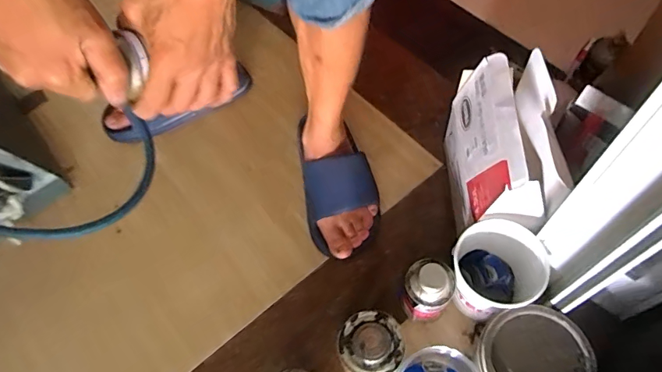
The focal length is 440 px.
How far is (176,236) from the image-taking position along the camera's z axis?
741 mm

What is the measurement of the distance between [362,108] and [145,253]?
1.513 feet

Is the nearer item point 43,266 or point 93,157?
point 43,266

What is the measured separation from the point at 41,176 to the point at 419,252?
654 millimetres

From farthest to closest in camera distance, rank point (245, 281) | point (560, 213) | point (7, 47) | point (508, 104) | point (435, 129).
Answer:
1. point (435, 129)
2. point (245, 281)
3. point (508, 104)
4. point (560, 213)
5. point (7, 47)

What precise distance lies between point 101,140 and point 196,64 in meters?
0.565

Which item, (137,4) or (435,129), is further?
(435,129)

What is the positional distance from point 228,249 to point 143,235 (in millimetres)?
151

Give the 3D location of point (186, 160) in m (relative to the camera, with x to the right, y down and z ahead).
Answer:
(-0.264, -0.046, 0.820)

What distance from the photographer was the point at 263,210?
75.6 cm

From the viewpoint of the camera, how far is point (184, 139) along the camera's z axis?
84.1 cm

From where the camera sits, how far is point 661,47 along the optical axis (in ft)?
1.844

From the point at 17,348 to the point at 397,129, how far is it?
2.330 ft

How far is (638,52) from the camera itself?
594 millimetres

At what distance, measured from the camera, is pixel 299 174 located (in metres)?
0.797

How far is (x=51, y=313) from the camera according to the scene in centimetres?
69.6

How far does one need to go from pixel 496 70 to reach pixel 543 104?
7.8cm

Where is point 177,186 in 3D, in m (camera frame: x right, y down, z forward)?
(-0.273, 0.002, 0.793)

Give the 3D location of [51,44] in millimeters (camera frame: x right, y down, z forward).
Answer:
(-220, -111, 363)

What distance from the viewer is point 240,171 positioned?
79.8 centimetres

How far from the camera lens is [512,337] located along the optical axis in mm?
503

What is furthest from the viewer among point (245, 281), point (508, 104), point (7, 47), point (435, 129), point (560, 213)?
point (435, 129)

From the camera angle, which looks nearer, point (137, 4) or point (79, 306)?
point (137, 4)
